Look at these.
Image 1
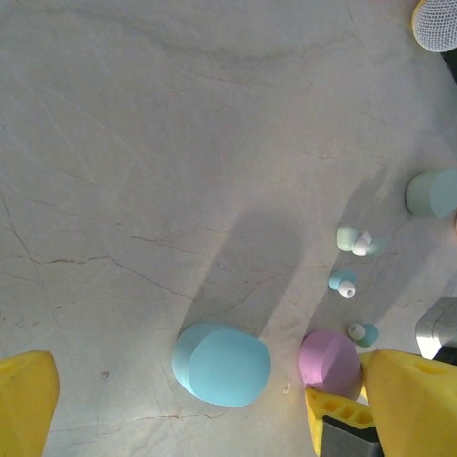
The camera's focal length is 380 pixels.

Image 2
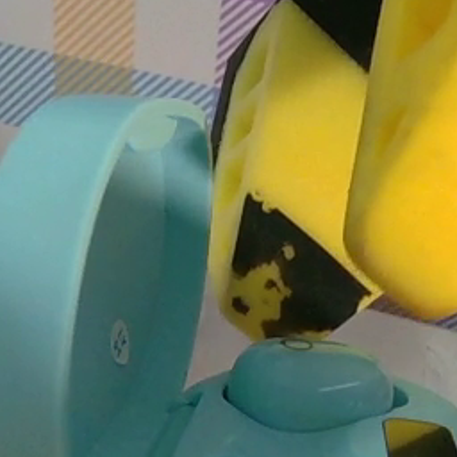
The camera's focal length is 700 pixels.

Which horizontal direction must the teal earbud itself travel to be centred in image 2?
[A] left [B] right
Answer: A
